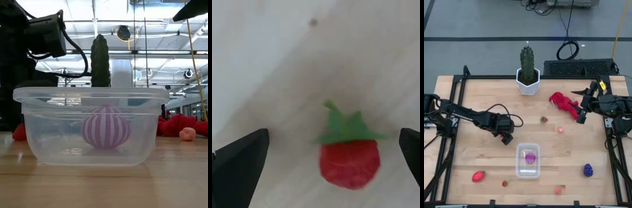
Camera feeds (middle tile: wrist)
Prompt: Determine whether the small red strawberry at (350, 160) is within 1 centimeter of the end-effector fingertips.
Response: No.

